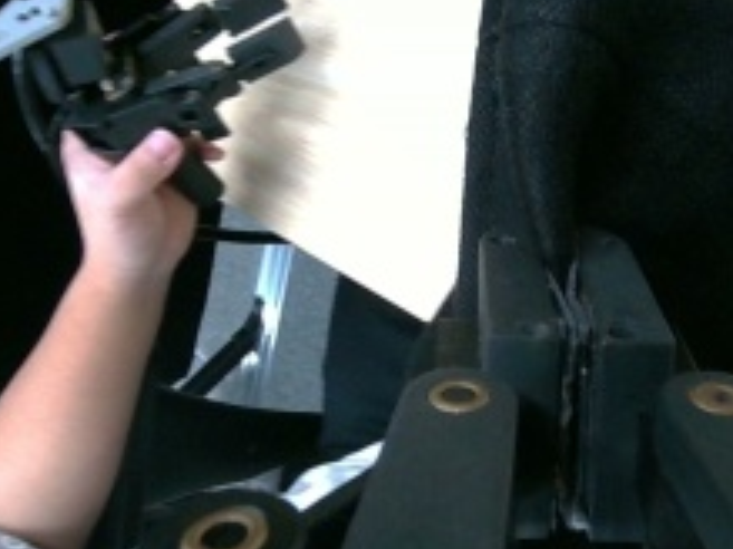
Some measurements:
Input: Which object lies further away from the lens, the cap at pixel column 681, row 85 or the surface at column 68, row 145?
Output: The surface at column 68, row 145
